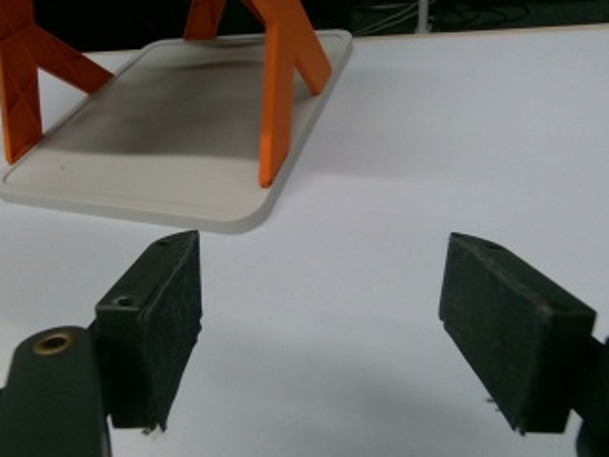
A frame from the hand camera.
Query: I want to know how far pixel (x=391, y=71) is from pixel (x=491, y=343). I need it in centimeters. Round it. Use a full sentence.
Result: The real-world distance between pixel (x=391, y=71) and pixel (x=491, y=343) is approximately 31 centimeters.
Query: I want to know how far pixel (x=58, y=181) is from pixel (x=8, y=19). I need it in centimeters. Round it. Use a full sentence.
Result: The real-world distance between pixel (x=58, y=181) and pixel (x=8, y=19) is approximately 13 centimeters.
Query: I want to know how far pixel (x=27, y=202) is from pixel (x=499, y=280). I need it in centimeters. Round it. Use a full sentence.
Result: The real-world distance between pixel (x=27, y=202) and pixel (x=499, y=280) is approximately 34 centimeters.
Query: Can you tell how far pixel (x=356, y=385) is from the camera? I need it in centimeters. Round it. Use a full sentence.
Result: Pixel (x=356, y=385) is at a depth of 18 centimeters.
Query: Report the depth value at pixel (x=8, y=19). I need it in centimeters. Round it. Use a full sentence.
Result: The range from the camera to pixel (x=8, y=19) is 31 centimeters.
